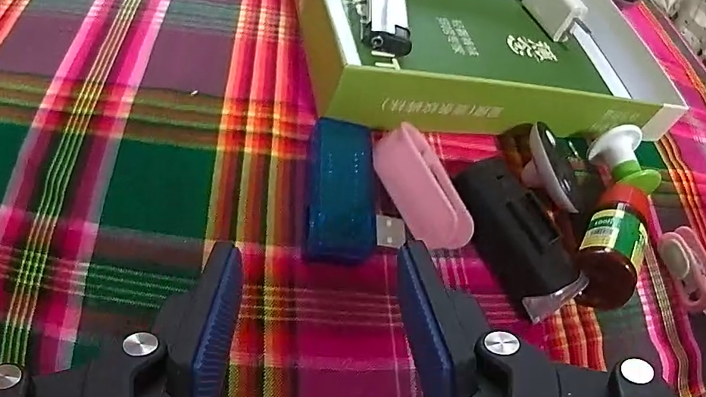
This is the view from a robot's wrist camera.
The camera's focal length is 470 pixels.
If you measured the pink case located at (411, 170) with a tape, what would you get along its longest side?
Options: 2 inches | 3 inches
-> 2 inches
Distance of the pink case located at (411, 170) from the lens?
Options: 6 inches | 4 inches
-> 6 inches
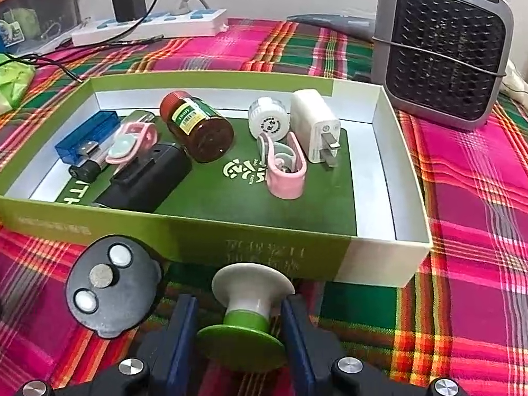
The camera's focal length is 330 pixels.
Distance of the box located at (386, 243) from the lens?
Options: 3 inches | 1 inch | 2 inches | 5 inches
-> 5 inches
